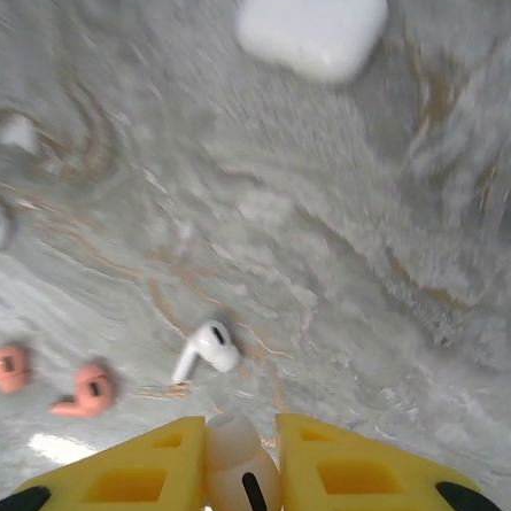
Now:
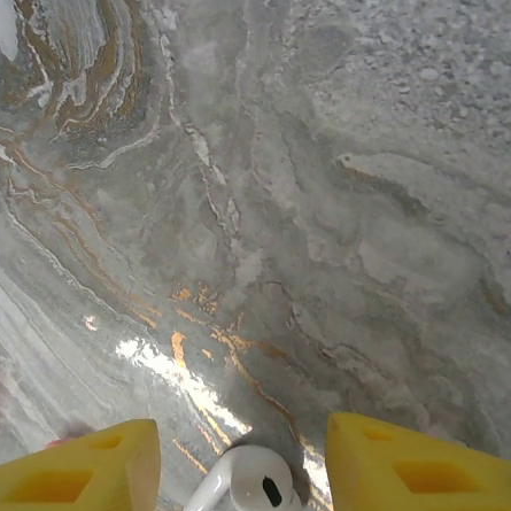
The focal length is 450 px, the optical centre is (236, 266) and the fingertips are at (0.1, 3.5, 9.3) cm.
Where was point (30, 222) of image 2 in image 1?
[50, 240]
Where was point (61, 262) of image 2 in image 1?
[73, 258]
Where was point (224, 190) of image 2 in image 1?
[166, 195]
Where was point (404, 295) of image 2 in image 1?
[265, 225]
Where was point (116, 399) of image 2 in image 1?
[118, 332]
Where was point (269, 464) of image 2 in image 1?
[217, 336]
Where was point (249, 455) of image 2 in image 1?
[203, 334]
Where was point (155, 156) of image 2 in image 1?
[125, 187]
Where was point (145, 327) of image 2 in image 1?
[131, 282]
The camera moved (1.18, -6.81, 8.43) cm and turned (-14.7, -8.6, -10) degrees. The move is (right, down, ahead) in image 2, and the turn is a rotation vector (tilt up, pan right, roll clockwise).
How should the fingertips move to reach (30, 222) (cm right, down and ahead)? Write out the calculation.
In image 1: (50, 240)
Lens distortion: small
Corrected for the turn = (50, 240) rotated by (14.7, 8.6, 10) degrees = (134, 97)
Shift in y = 97 − 222 = -125 px
Pixels from centre = 97 − 266 = -169 px
Depth = (focal length × move down − pixels from centre × move ahead) / shift = (450 × (-6.81) − (-169) × 8.43) / (-125) = (-3064.5 − (-1424.67)) / (-125) = -1639.83 / (-125) = 13.1 cm
Right of the camera = (x − centre x) × depth / focal length = (30 − 236) × 13.1 / 450 = -6.0 cm
Down from the camera = (y − centre y) × depth / focal length = (222 − 266) × 13.1 / 450 = -1.3 cm
From the fingertips = (right, down, depth) − fingertips = (-6.0, -1.3, 13.1) − (0.1, 3.5, 9.3) = (-6.1, -4.8, 3.8) cm
Is that point where the fingertips would close? no
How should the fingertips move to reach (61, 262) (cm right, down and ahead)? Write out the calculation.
In image 1: (73, 258)
Lens distortion: small
Corrected for the turn = (73, 258) rotated by (14.7, 8.6, 10) degrees = (154, 120)
Shift in y = 120 − 262 = -142 px
Pixels from centre = 120 − 266 = -146 px
Depth = (focal length × move down − pixels from centre × move ahead) / shift = (450 × (-6.81) − (-146) × 8.43) / (-142) = (-3064.5 − (-1230.78)) / (-142) = -1833.72 / (-142) = 12.9 cm
Right of the camera = (x − centre x) × depth / focal length = (61 − 236) × 12.9 / 450 = -5.0 cm
Down from the camera = (y − centre y) × depth / focal length = (262 − 266) × 12.9 / 450 = -0.1 cm
From the fingertips = (right, down, depth) − fingertips = (-5.0, -0.1, 12.9) − (0.1, 3.5, 9.3) = (-5.1, -3.6, 3.6) cm
Is that point where the fingertips would close? no
